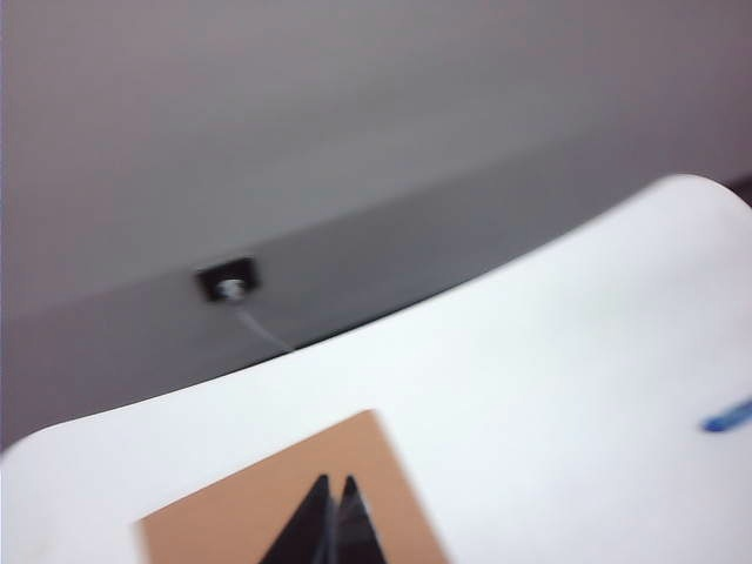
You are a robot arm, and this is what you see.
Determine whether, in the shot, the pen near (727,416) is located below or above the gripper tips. above
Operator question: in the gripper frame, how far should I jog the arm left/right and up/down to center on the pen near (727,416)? right by 27.7 cm; down by 21.7 cm
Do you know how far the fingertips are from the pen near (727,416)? 43.6 cm
